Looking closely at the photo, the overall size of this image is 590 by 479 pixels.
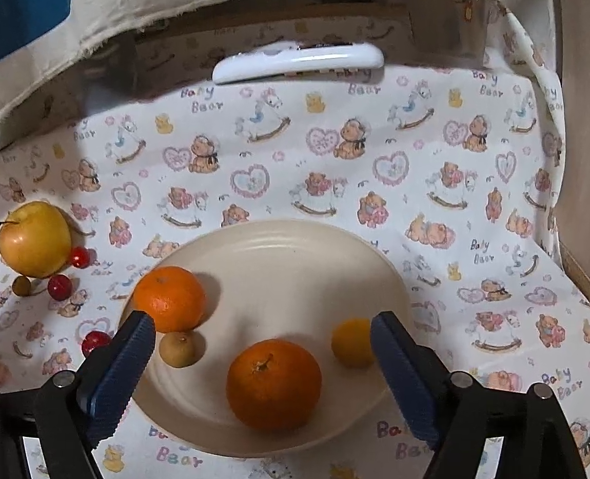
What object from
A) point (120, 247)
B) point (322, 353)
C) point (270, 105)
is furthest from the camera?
point (120, 247)

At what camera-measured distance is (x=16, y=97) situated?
0.161 meters

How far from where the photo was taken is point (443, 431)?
0.060 m

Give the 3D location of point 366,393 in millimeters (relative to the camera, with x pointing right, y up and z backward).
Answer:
(40, -82, -151)

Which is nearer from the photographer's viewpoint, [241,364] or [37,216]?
[241,364]

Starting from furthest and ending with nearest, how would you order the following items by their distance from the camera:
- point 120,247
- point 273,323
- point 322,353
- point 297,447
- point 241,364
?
point 120,247 → point 273,323 → point 322,353 → point 241,364 → point 297,447

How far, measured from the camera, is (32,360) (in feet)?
0.606

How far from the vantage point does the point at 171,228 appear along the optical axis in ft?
0.999

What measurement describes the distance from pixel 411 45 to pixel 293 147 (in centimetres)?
19.7

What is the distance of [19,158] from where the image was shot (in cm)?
25.3

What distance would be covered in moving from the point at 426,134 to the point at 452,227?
0.091 metres

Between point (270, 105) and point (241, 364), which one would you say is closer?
point (241, 364)

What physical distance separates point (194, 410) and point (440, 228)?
0.846ft

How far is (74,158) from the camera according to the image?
0.854 feet

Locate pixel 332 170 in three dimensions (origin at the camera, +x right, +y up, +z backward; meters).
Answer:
(0.034, 0.062, -0.279)

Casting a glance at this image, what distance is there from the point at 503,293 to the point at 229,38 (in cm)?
39.6

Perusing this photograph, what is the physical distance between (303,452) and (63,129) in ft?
1.134

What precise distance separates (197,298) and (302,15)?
0.339 metres

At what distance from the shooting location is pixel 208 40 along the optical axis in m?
0.311

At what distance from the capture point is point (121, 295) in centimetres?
25.1

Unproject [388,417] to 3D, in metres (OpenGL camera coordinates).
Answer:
(0.055, -0.101, -0.153)

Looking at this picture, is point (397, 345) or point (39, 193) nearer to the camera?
point (397, 345)

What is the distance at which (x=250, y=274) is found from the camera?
0.248 metres
